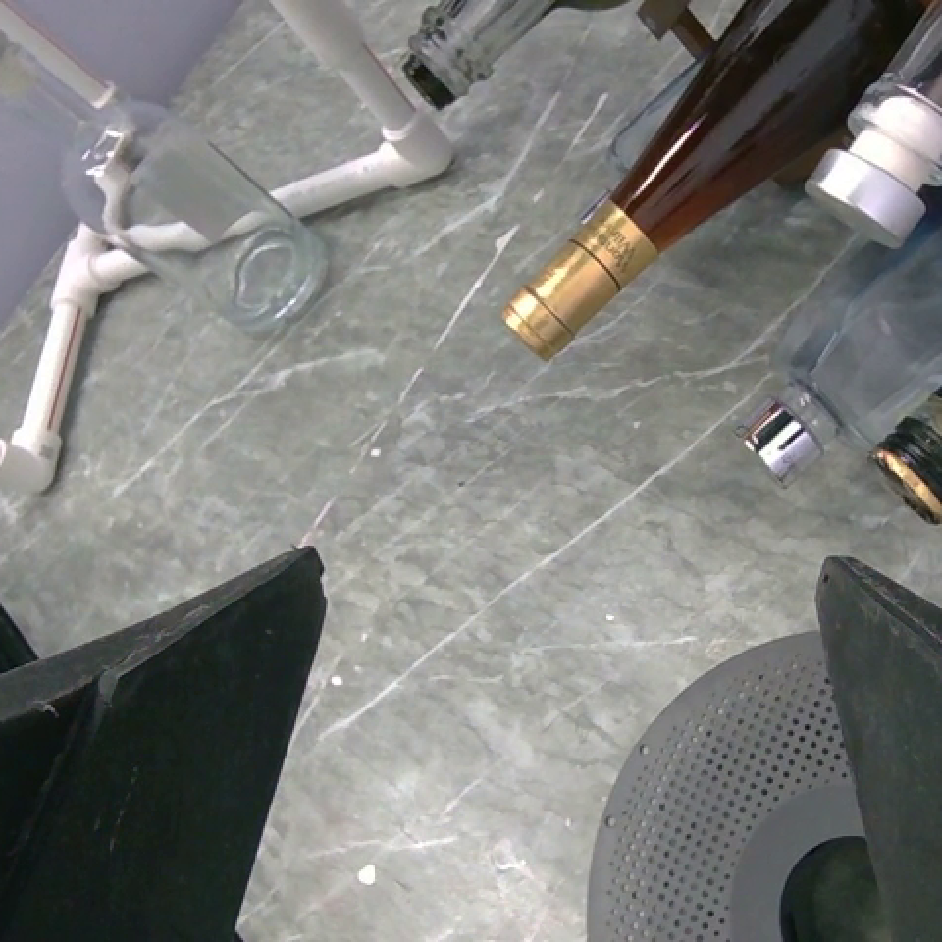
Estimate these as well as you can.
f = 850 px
With 12 o'clock as straight ahead, which is closer to the direction of the grey perforated disc at <731, 799> for a viewer at the camera looking where it looks: 9 o'clock or 3 o'clock?
[A] 9 o'clock [B] 3 o'clock
[B] 3 o'clock
In OpenGL-style texture coordinates with v = 0 at the bottom of the image, which has the greater v, the grey perforated disc at <731, 799> or the amber bottle at <805, 50>?
[A] the amber bottle [B] the grey perforated disc
[A] the amber bottle
Which side of the gripper, from the camera's view, would a correct description put the amber bottle at <805, 50> on, left or right?
[A] right [B] left
[A] right
Would telling the robot to swing its gripper rightward in the camera frame send it toward it or away from it, with respect to the amber bottle at <805, 50>?
[A] away from it [B] toward it
[B] toward it
